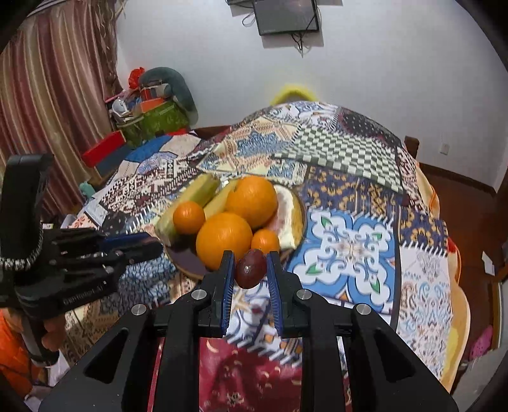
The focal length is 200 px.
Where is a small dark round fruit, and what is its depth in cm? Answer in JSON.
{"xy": [251, 268], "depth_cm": 11.9}
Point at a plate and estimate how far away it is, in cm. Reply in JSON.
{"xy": [182, 255], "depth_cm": 22.8}
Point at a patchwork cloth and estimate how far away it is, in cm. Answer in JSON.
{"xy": [353, 155], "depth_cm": 36.6}
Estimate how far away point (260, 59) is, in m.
1.074
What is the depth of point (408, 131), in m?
0.976
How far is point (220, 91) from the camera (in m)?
1.362
